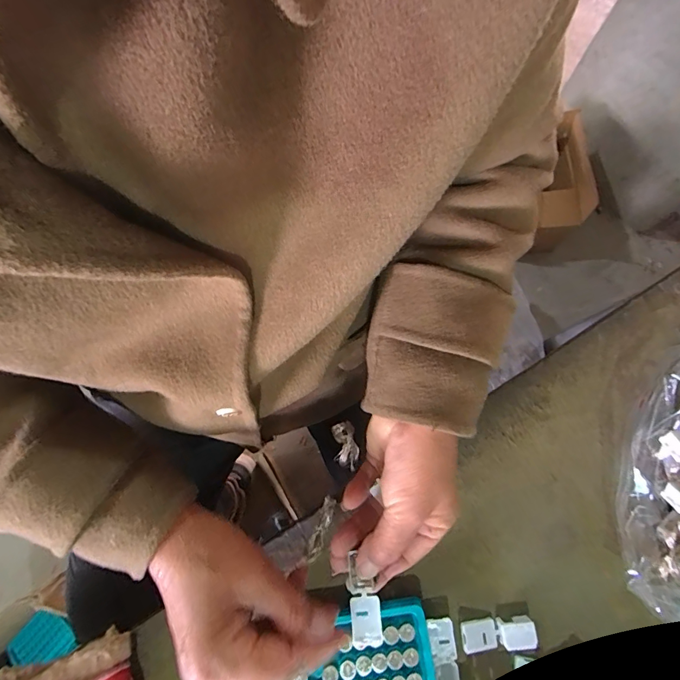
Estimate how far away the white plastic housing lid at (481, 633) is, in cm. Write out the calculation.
Endpoints: (461, 639), (497, 633)
Real size ≈ 2.7 cm
Size in pixels = √((497 - 461)² + (639 - 633)²) = 36 px
Focal length ≈ 380 px
Depth = focal length × real size / size in pixels = 380 × 2.7 / 36 = 28.5 cm
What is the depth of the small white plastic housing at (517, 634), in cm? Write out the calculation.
Endpoints: (497, 633), (537, 634)
Real size ≈ 3.0 cm
Size in pixels = √((537 - 497)² + (634 - 633)²) = 40 px
Depth = focal length × real size / size in pixels = 380 × 3.0 / 40 = 28.5 cm
